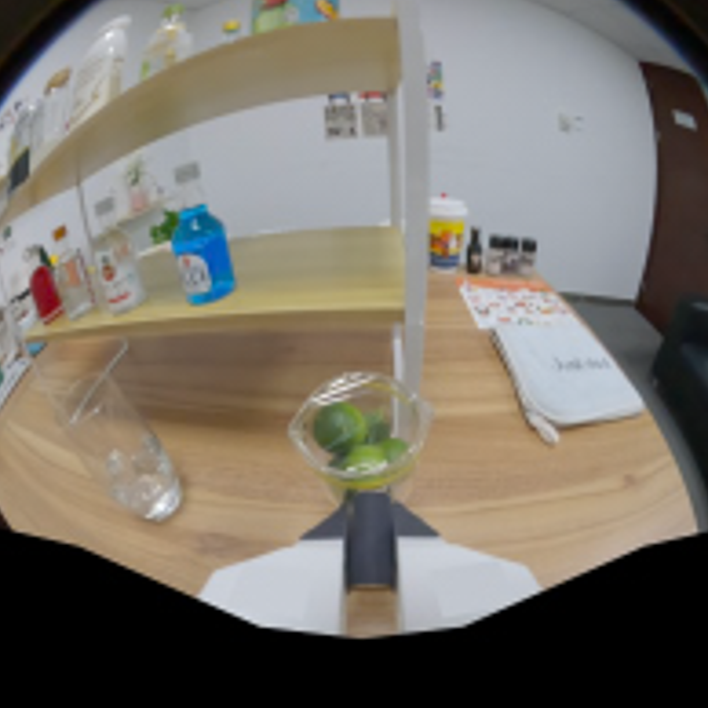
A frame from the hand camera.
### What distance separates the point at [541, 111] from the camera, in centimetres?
124.8 centimetres.

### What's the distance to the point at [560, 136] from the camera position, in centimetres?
132.6 centimetres.

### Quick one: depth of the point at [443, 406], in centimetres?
33.0 centimetres.

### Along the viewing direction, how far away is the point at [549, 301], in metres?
0.510 metres.

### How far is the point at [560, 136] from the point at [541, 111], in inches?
8.2 inches.

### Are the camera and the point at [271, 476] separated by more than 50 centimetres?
No.

